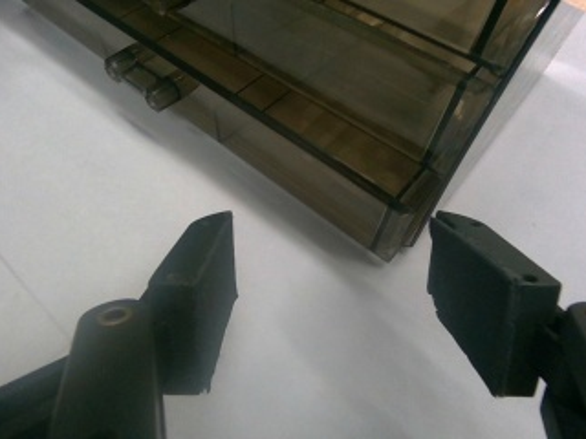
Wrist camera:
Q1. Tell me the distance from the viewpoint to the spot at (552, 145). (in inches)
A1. approx. 6.7 in

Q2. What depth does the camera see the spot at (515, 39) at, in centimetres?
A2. approx. 7.9 cm

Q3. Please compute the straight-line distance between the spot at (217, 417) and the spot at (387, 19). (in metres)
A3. approx. 0.111 m

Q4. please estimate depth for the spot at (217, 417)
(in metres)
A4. approx. 0.109 m

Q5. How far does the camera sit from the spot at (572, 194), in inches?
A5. approx. 6.1 in

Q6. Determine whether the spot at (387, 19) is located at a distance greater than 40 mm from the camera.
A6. yes

